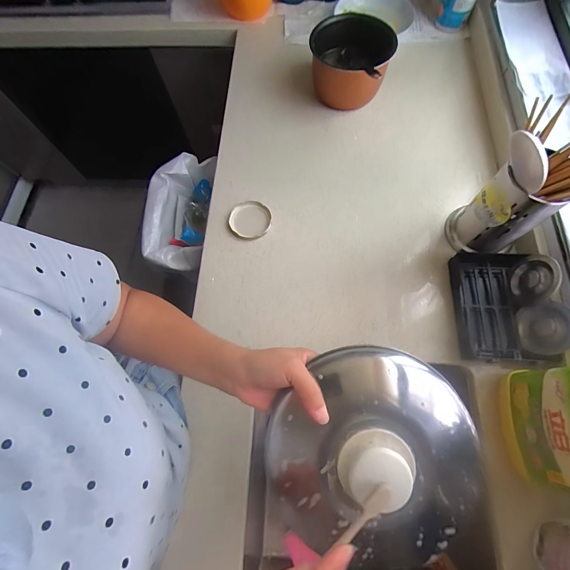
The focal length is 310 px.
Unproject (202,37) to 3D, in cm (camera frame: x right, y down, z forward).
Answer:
(-23.3, -69.8, 86.2)

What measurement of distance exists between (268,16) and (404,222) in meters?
0.735

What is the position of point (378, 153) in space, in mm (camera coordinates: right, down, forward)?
(205, -289, 667)

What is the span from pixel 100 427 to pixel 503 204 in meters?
0.561

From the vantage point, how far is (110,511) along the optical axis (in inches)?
8.45

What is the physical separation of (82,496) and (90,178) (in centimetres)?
163.5

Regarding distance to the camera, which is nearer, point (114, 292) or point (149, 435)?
point (149, 435)

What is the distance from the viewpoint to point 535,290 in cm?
49.4

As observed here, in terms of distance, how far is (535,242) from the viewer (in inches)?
20.49

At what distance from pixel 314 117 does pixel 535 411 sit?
2.235ft

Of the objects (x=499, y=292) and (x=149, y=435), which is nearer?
(x=149, y=435)

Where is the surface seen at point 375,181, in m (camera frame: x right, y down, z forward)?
(0.189, -0.216, 0.636)

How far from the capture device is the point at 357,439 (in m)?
0.279

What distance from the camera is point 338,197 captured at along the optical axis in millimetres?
622

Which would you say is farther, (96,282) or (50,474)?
(96,282)

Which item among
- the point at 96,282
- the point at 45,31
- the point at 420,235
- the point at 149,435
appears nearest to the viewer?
the point at 149,435

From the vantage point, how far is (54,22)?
0.869 meters

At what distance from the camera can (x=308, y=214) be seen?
0.613 meters

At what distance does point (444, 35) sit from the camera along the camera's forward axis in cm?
80.4

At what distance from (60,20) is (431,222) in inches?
45.56

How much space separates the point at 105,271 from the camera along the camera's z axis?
0.324 m

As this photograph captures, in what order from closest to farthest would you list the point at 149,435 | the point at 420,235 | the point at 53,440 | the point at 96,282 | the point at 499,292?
1. the point at 53,440
2. the point at 149,435
3. the point at 96,282
4. the point at 499,292
5. the point at 420,235

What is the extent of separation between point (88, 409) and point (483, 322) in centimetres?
57.0
